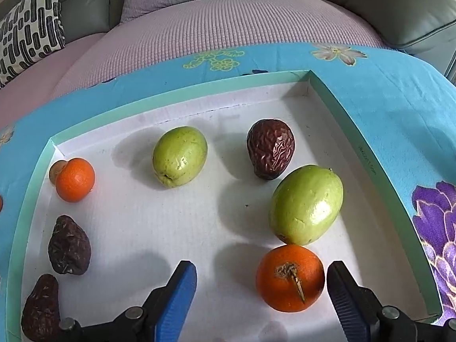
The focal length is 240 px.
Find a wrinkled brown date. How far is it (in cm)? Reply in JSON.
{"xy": [271, 138], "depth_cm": 15.8}
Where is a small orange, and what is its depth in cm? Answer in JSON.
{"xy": [290, 274], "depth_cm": 11.0}
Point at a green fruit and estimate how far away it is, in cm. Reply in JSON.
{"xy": [305, 204], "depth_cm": 12.3}
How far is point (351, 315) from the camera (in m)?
0.081
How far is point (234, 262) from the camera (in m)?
0.144
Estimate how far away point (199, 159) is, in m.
0.158
